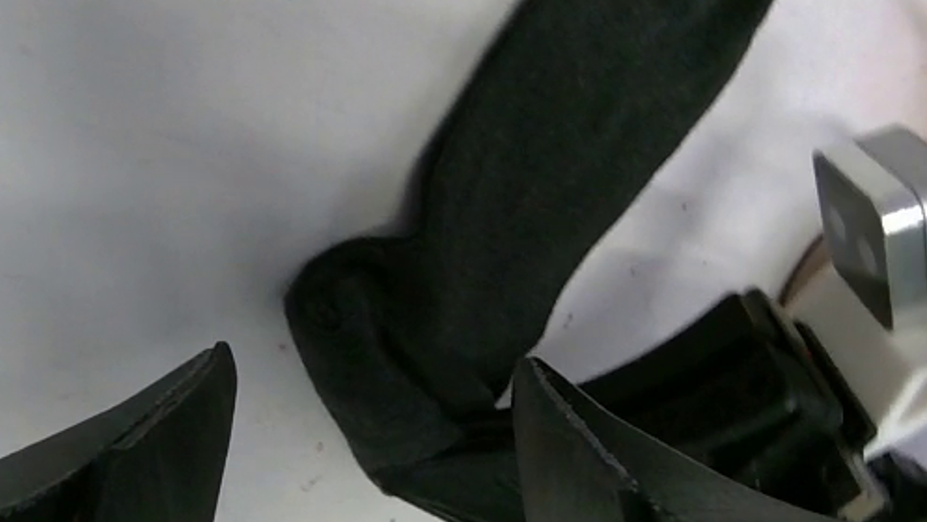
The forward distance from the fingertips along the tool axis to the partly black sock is 111 millimetres.
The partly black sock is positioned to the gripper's right.
